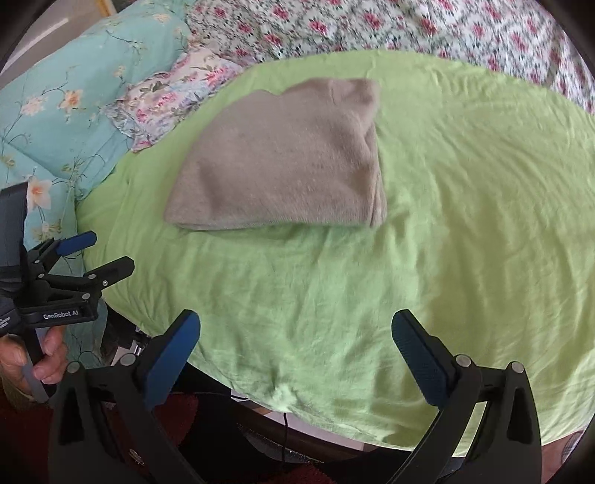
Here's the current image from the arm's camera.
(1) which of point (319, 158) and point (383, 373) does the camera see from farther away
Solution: Point (319, 158)
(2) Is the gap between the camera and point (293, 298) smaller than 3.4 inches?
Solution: No
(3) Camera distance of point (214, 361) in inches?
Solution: About 6.7 inches
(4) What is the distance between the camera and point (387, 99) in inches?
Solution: About 11.8 inches
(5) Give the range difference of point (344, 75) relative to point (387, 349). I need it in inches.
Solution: About 9.0 inches
